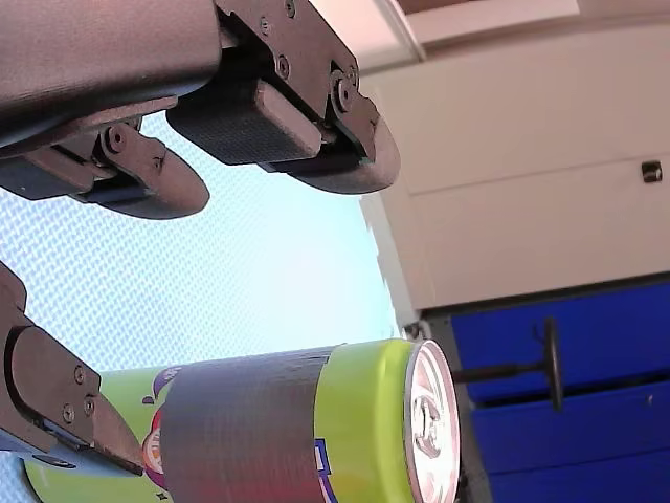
deeper object, the point at [314, 213] vs the point at [477, 84]	the point at [477, 84]
depth gap the point at [659, 363] vs the point at [99, 441]	7.4 ft
camera-to-point at [583, 445] distance	8.9 ft
the point at [621, 321] z-depth	7.9 ft
distance from the point at [597, 383] to the point at [621, 321]	1.0 ft
depth of the point at [597, 383]	8.4 ft
